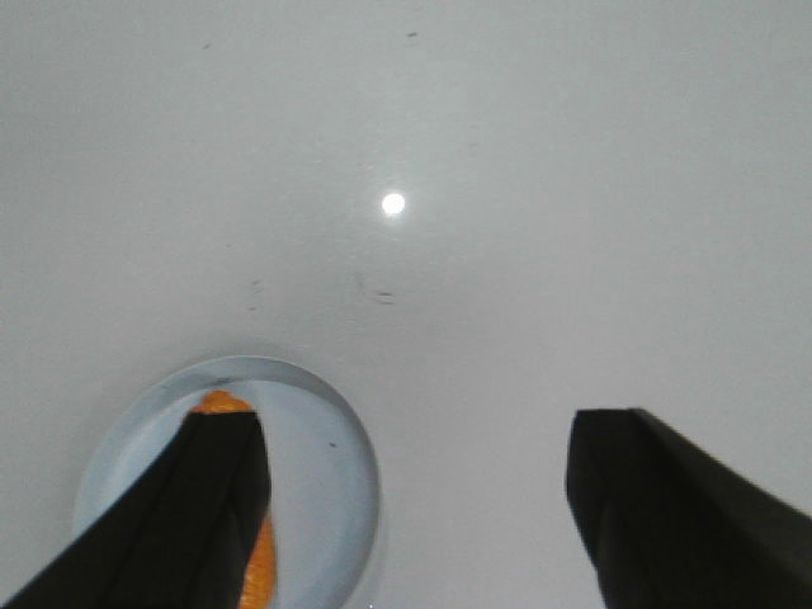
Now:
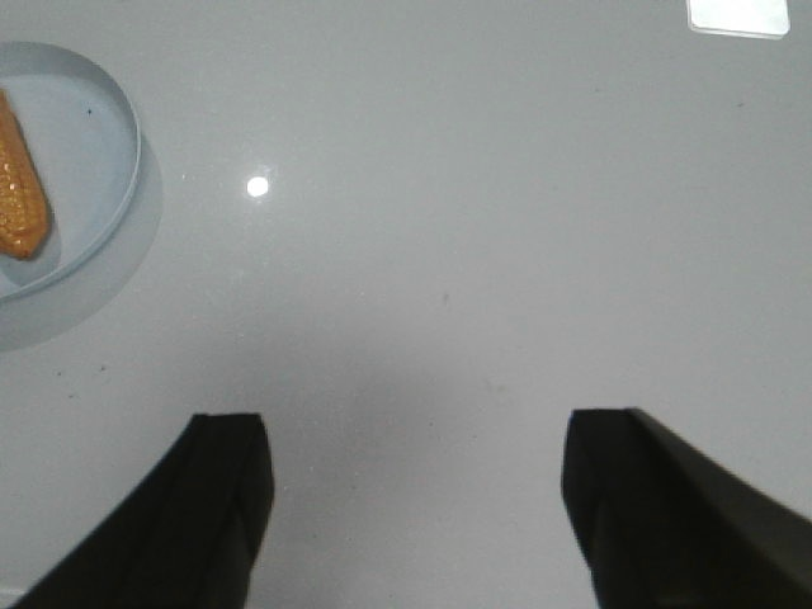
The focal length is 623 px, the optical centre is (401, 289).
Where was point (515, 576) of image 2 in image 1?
out of view
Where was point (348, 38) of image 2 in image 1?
hidden
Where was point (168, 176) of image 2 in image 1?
[401, 549]
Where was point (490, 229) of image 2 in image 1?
out of view
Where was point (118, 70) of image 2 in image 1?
[369, 394]
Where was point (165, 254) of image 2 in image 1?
out of view
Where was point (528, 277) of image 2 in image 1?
out of view
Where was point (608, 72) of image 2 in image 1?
out of view
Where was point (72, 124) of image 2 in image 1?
[315, 455]
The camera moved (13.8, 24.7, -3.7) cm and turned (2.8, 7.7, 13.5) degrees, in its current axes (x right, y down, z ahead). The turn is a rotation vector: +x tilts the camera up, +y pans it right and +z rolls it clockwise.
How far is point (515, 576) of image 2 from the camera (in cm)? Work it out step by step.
Match in image 1: out of view, so can't triangulate
Depth ≈ 32.3 cm
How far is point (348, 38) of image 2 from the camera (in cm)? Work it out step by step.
Match in image 1: hidden, so can't triangulate
Depth ≈ 44.9 cm
